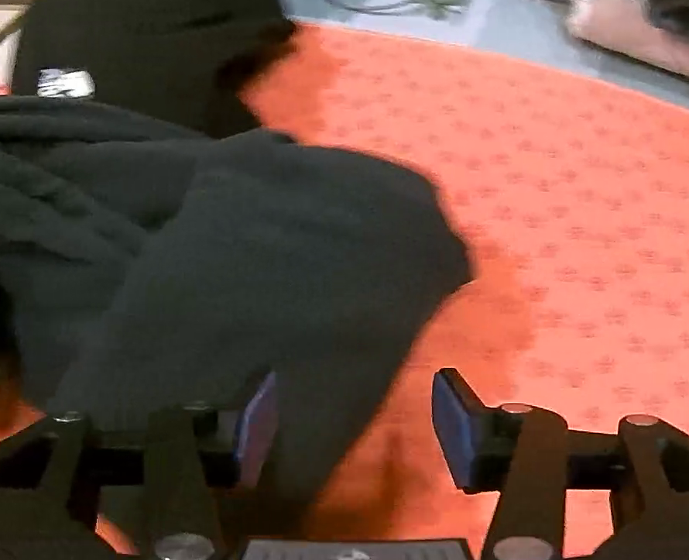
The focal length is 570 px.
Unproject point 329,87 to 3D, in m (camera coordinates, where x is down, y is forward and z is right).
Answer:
(-0.138, 0.399, -0.011)

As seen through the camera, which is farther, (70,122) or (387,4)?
(387,4)

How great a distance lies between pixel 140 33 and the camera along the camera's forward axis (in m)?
0.386

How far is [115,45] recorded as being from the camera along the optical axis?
1.259 feet

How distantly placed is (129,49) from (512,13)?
0.310 metres

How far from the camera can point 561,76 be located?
0.384 m

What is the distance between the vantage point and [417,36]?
1.391 ft

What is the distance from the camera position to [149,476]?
0.074 meters

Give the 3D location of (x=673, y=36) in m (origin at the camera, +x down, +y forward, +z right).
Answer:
(-0.173, 0.342, 0.239)

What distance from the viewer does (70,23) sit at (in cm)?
39.9

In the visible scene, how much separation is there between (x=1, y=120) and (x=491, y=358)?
273 millimetres

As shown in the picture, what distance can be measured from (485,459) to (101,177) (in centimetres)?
21.6

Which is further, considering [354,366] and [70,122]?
[70,122]

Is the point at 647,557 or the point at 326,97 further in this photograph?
the point at 326,97

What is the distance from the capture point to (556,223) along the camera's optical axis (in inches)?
12.63

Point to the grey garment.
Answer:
[215, 245]

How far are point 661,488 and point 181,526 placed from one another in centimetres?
6.2

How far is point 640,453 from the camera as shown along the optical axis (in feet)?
0.254
